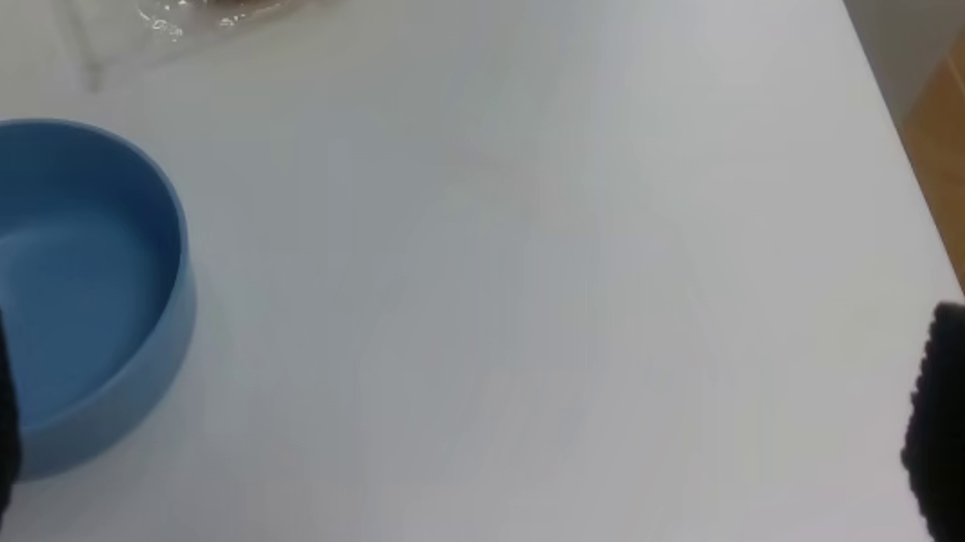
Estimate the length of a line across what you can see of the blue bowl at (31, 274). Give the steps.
True span: about 11.3 cm
Opposite edges: (31, 121), (31, 478)
Apparent span = 478 - 121 = 357 px
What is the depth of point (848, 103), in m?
0.452
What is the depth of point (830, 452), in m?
0.364
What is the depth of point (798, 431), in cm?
36.8
